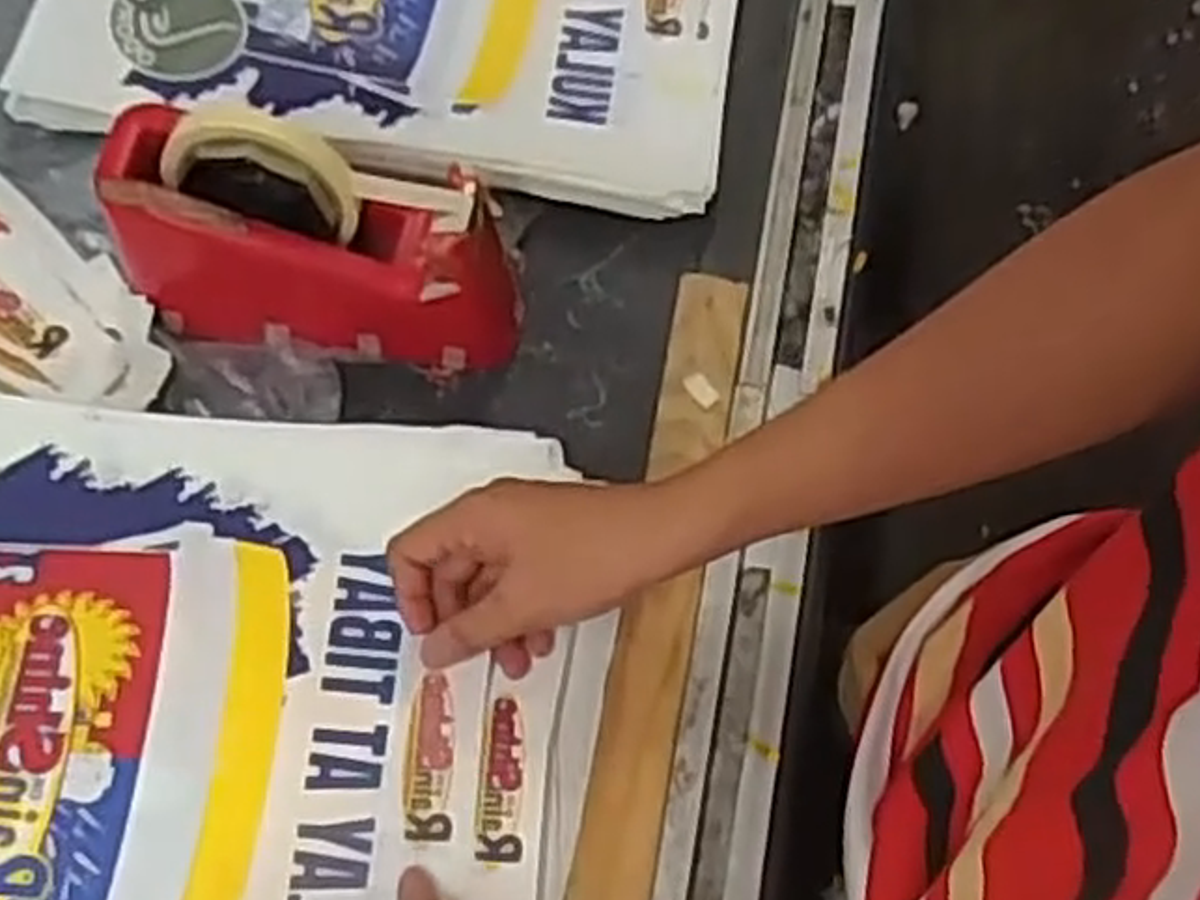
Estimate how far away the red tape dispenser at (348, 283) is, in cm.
68.0
